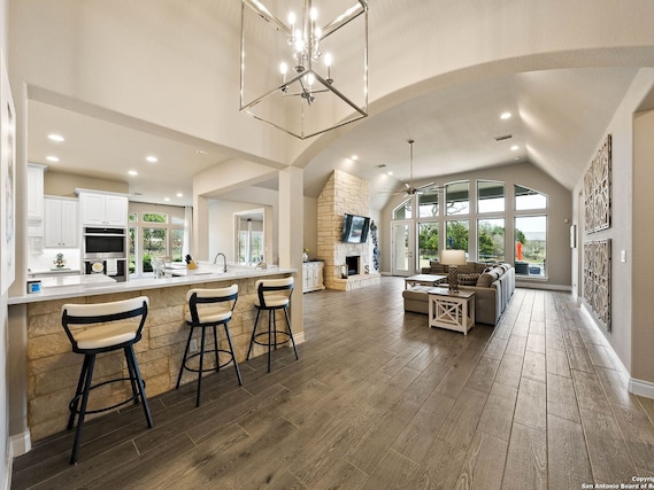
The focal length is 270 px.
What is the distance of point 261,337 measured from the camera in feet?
11.0

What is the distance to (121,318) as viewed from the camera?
1.78m

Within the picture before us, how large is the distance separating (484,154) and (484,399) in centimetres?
679

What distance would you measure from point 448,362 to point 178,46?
13.6ft

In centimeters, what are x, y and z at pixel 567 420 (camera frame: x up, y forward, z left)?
(-131, 215, -177)

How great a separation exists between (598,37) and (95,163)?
22.3 ft

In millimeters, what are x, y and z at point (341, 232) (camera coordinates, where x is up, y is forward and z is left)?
(366, 8107, -395)

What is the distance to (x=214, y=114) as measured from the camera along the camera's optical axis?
270 centimetres

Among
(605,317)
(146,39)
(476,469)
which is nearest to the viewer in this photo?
(476,469)

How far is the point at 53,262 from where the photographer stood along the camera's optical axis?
5.28m

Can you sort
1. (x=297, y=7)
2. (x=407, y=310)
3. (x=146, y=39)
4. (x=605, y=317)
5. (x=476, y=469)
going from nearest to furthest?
1. (x=476, y=469)
2. (x=146, y=39)
3. (x=297, y=7)
4. (x=605, y=317)
5. (x=407, y=310)

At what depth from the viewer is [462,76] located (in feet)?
7.53

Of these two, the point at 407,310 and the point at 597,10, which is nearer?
the point at 597,10

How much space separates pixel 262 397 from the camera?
2324mm

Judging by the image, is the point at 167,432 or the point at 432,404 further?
the point at 432,404

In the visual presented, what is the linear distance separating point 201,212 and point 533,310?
6999 mm

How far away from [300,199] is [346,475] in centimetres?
291

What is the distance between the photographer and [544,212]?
8.18 metres

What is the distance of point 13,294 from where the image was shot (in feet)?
5.51

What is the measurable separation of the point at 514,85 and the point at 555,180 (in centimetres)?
529

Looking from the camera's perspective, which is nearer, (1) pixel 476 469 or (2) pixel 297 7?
(1) pixel 476 469

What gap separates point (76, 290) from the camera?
1.93 meters

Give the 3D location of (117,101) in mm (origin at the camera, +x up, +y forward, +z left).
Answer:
(1111, 2038, 1628)
